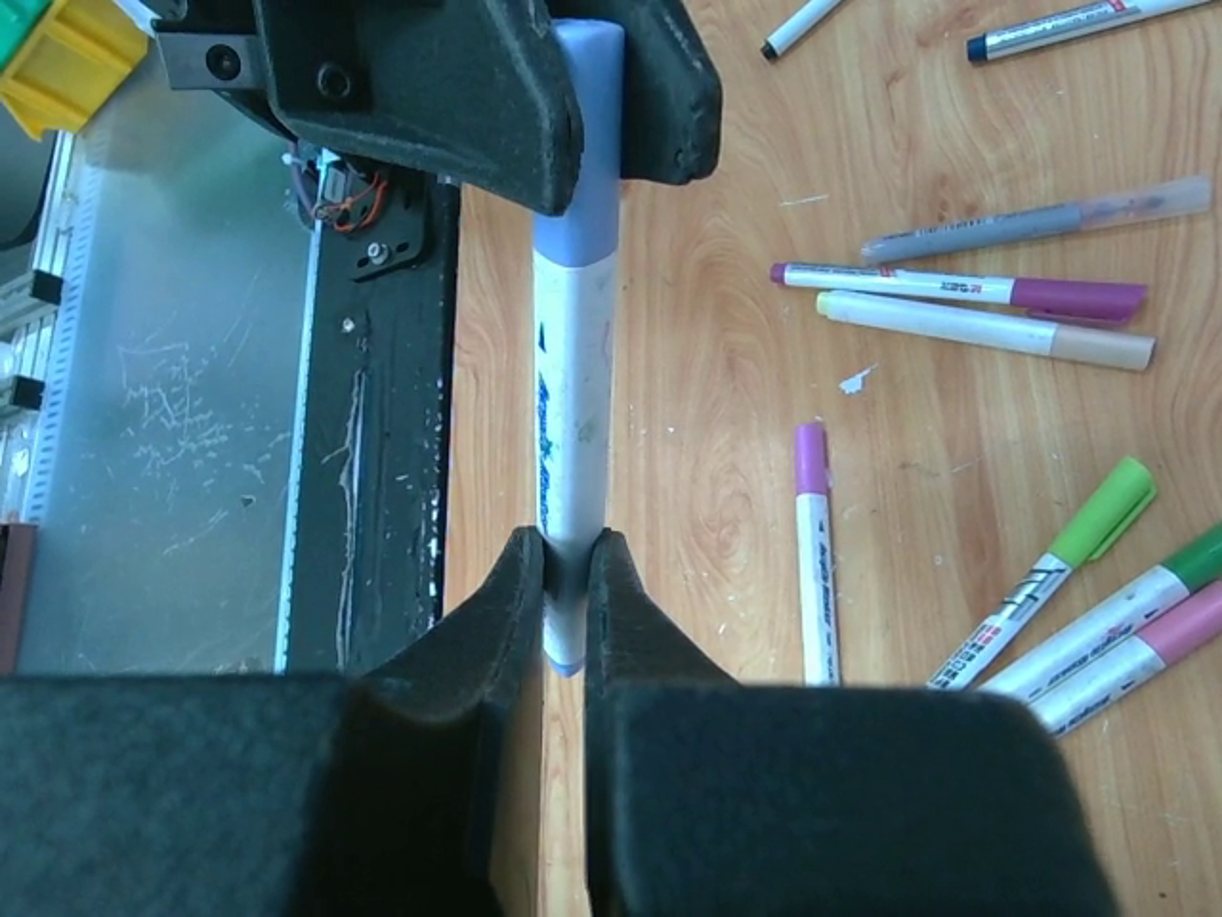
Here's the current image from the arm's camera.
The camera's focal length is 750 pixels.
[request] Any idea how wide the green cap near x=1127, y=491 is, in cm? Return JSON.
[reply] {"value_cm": 1.6}
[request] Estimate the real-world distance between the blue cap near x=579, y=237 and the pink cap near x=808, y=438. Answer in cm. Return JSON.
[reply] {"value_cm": 22.7}
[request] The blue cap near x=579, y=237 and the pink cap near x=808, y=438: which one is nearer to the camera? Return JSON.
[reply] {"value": "blue cap"}
